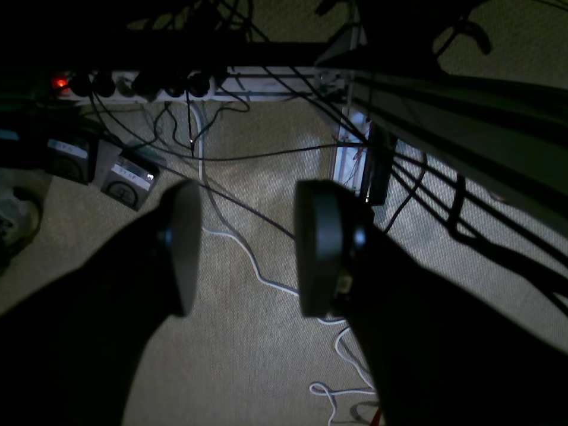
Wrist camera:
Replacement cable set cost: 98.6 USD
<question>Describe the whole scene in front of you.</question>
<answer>I'm looking down at a dimly lit floor, with the two dark fingers of my gripper in the foreground. A power strip with several plugs and a glowing red light runs along the top, with two black power adapters near it on the left. Black and white cables trail across the floor, and thick dark cables and beams fill the right side.</answer>
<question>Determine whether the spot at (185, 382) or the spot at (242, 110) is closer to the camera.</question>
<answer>spot at (242, 110)</answer>
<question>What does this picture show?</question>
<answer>It shows a dark gripper above a dim floor with a power strip, adapters and a tangle of black and white cables.</answer>
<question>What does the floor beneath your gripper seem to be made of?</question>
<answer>It looks like a woven, beige-grey carpet.</answer>
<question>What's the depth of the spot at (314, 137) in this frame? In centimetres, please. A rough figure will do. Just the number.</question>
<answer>64</answer>
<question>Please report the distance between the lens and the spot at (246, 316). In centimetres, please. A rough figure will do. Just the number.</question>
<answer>80</answer>
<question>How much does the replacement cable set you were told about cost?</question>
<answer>98.6 USD</answer>
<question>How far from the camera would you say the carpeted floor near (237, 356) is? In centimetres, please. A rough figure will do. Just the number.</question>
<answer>85</answer>
